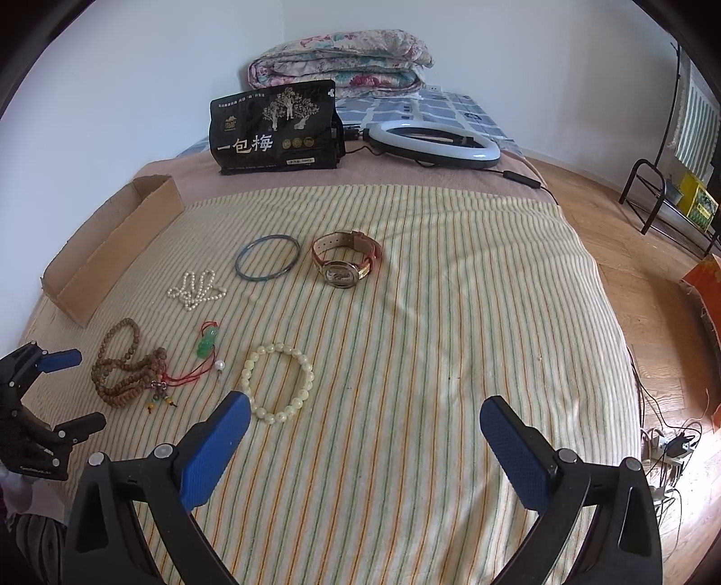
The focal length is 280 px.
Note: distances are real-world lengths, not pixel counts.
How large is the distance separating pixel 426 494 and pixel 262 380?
14.0 cm

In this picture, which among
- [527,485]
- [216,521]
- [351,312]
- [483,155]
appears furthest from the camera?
[483,155]

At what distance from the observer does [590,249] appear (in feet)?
2.561

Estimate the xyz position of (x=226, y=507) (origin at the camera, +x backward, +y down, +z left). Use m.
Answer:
(-0.135, 0.131, 0.091)

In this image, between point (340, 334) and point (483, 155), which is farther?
point (483, 155)

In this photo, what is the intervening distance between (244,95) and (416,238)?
0.382 metres

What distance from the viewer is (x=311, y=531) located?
129mm

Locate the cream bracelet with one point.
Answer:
[277, 383]

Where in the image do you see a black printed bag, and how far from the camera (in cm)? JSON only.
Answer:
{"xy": [275, 131], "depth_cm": 35.9}

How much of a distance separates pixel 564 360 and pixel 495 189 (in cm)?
27.5

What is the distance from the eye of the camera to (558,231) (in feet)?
0.939

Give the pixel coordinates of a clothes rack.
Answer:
[663, 196]

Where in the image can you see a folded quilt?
[340,61]

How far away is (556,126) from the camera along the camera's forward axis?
1051mm

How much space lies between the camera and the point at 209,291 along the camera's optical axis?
245 mm

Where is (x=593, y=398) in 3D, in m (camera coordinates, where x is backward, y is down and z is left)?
(-0.165, 0.072, -0.195)

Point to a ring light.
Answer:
[435, 144]

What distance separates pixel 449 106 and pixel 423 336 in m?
1.054

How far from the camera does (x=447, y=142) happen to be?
44.2 centimetres

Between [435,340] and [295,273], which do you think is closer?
[435,340]

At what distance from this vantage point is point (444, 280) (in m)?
0.240

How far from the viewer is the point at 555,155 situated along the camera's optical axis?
120.8 centimetres
